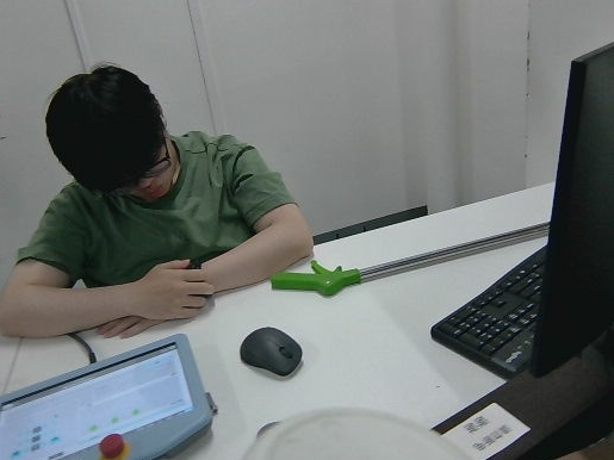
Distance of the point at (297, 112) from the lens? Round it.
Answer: approx. 230 cm
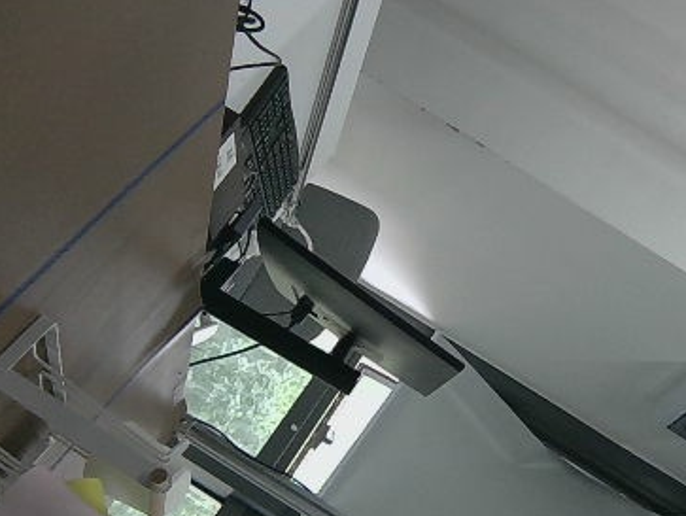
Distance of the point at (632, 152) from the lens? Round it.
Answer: approx. 253 cm
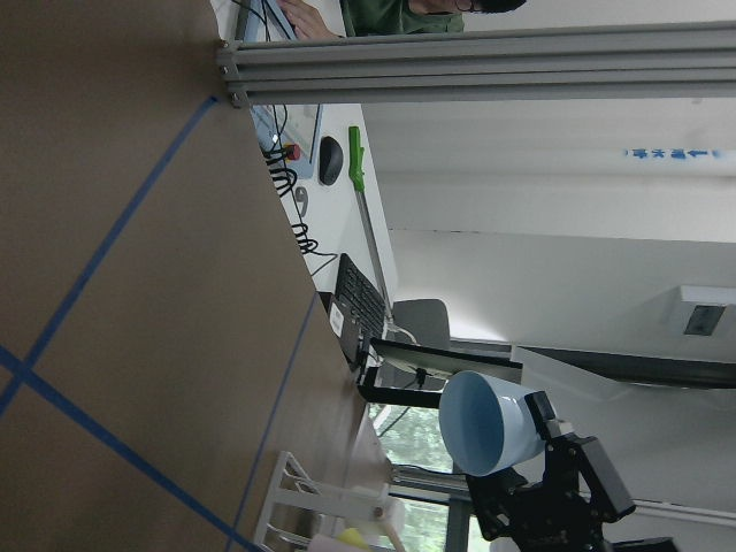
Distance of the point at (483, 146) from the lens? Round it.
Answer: approx. 277 cm
